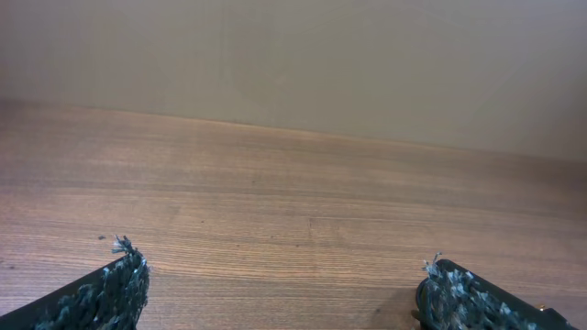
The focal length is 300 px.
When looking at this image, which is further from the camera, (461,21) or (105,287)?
(461,21)

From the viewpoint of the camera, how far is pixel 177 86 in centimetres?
57.0

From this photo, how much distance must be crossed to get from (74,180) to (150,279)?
20.3 centimetres

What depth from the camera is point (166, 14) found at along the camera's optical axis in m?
0.51

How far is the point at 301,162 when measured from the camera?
50.9 cm

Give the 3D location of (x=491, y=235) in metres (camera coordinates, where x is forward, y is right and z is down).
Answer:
(0.415, 0.277, 0.098)

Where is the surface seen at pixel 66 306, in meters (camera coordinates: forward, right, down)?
(0.062, -0.048, 0.030)

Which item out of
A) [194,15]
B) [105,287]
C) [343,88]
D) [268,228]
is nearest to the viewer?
[105,287]

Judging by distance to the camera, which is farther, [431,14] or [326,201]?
[431,14]

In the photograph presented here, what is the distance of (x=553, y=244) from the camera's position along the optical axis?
418 mm

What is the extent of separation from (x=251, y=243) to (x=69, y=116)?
440 millimetres

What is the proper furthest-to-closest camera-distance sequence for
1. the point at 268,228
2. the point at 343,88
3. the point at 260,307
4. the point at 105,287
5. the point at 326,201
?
the point at 343,88
the point at 326,201
the point at 268,228
the point at 260,307
the point at 105,287

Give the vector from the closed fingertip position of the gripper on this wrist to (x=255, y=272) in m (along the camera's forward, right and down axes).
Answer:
(0.206, -0.038, 0.075)

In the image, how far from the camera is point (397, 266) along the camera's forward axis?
13.24 inches

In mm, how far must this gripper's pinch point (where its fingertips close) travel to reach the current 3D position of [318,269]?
235

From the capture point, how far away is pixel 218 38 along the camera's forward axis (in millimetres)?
531

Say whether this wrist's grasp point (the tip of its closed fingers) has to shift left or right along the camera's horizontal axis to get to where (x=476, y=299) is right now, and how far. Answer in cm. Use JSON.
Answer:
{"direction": "right", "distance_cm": 4.7}

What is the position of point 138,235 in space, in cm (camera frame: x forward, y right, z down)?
(31.9, -16.8, 7.5)

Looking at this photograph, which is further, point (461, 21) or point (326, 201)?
point (461, 21)

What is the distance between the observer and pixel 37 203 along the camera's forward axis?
335 millimetres

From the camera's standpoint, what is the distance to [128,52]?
53.3cm

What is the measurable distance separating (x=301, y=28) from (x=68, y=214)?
44.8cm

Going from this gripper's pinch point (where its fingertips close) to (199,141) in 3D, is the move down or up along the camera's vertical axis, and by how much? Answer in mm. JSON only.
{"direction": "up", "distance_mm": 76}

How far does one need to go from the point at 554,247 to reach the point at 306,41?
1.638 feet

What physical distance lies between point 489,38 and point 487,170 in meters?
0.26

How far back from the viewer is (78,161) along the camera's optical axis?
415mm

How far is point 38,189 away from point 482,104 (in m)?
0.78
